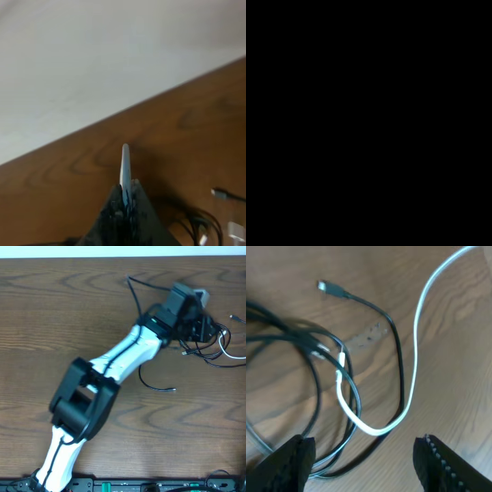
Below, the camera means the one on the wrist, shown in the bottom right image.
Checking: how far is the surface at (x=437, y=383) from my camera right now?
The depth is 33.7 cm.
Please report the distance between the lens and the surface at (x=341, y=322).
That's 23.3 cm.
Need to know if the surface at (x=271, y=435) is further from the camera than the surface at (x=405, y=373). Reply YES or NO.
NO
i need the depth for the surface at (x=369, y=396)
Around 24.5 cm.
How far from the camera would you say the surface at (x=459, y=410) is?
Its depth is about 36.8 cm.
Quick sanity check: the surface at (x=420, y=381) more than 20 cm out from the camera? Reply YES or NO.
YES
